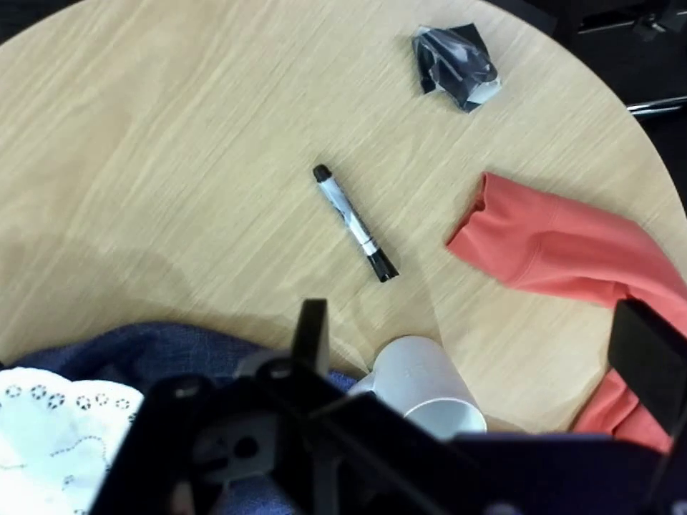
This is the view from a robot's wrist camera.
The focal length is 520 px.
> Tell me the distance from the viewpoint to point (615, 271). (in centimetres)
The z-distance from the camera to point (615, 271) is 52 centimeters.
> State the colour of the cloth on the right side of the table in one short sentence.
The cloth on the right is coral red.
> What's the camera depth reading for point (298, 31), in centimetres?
The distance from the camera to point (298, 31) is 45 centimeters.
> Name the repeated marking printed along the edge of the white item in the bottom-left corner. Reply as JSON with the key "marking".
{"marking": "paw prints"}
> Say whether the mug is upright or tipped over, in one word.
Tipped
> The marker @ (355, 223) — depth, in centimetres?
The camera is separated from the marker @ (355, 223) by 50 centimeters.
